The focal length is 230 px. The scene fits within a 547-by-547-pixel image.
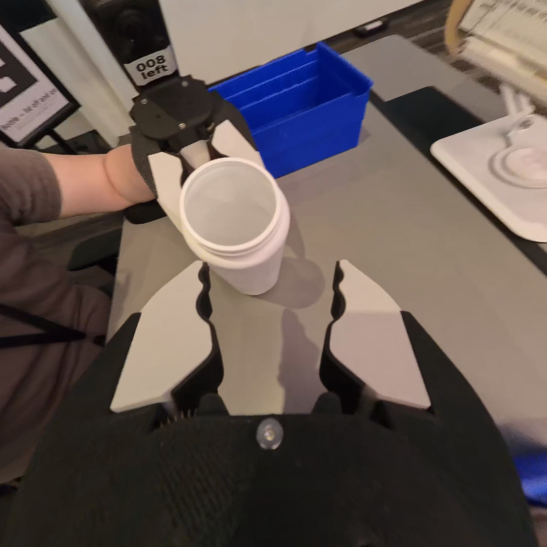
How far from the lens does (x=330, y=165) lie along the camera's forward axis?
0.42m

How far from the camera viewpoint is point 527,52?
0.736 feet

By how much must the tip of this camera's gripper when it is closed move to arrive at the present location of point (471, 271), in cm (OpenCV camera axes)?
(24.4, 0.4, 13.7)

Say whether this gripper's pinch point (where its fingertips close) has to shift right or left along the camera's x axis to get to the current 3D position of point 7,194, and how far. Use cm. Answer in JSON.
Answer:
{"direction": "left", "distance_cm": 38.3}

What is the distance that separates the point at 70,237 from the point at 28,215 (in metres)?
1.84

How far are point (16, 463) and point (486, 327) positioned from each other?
66.6cm

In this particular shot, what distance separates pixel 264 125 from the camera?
530 mm

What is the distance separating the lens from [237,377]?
28.6 cm

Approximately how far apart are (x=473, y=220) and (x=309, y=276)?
234mm

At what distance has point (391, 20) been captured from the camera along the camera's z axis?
227.0cm

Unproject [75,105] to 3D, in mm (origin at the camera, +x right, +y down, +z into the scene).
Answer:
(-634, -537, 736)

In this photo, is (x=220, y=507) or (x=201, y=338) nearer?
(x=220, y=507)

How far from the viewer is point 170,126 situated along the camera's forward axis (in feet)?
0.67

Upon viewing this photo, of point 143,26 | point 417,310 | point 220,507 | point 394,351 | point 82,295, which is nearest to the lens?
point 220,507

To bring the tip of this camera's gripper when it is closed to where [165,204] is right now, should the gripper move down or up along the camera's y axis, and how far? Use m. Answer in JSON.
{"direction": "up", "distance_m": 0.054}

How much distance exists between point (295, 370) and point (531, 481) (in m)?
0.19

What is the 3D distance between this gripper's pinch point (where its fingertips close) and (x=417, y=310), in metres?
0.22

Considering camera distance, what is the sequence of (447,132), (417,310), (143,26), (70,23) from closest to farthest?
1. (143,26)
2. (417,310)
3. (447,132)
4. (70,23)

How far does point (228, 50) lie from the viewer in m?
2.19

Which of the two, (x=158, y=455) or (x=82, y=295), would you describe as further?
(x=82, y=295)

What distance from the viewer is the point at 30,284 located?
36.0 cm

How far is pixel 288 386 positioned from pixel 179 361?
0.750 feet

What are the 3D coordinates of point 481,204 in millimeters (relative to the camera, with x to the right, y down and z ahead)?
(293, -98, 324)

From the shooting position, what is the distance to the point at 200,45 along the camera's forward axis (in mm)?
2111

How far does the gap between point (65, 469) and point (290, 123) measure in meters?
0.41

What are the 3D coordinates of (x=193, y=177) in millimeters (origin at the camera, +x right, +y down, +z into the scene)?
(-59, -71, 171)

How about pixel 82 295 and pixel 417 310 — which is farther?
pixel 82 295
